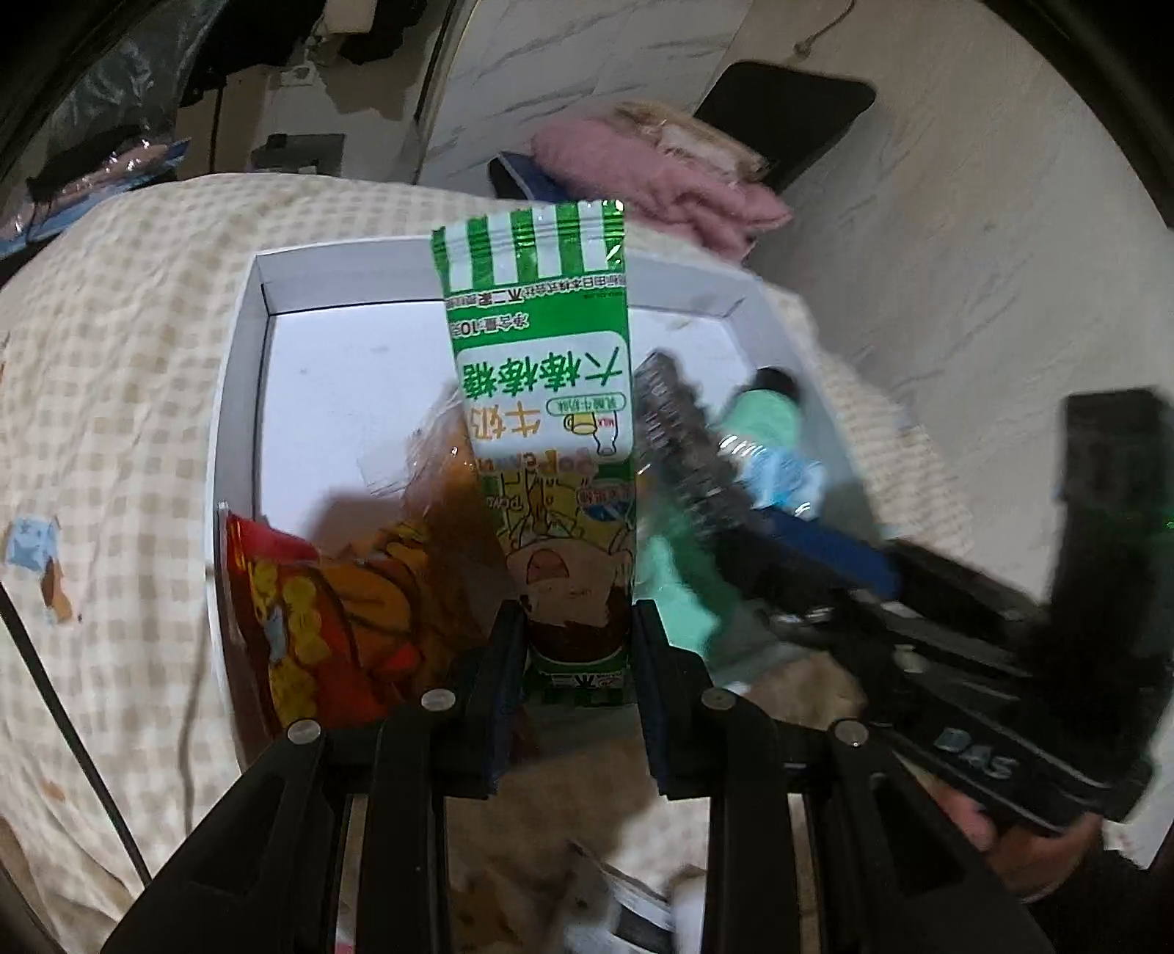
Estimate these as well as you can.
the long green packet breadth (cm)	3.0
